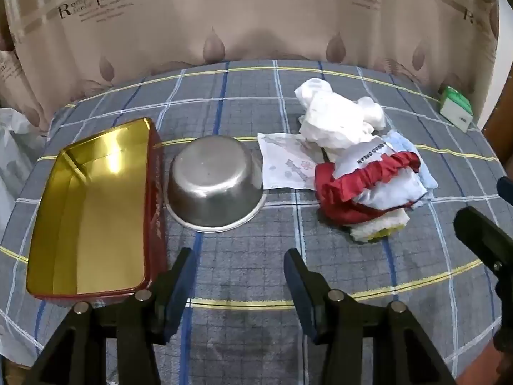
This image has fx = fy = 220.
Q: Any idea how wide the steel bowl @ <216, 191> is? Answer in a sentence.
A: The real width of the steel bowl @ <216, 191> is roughly 10.7 cm.
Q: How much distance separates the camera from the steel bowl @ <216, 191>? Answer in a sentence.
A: From where the picture was taken, the steel bowl @ <216, 191> is about 21.3 cm away.
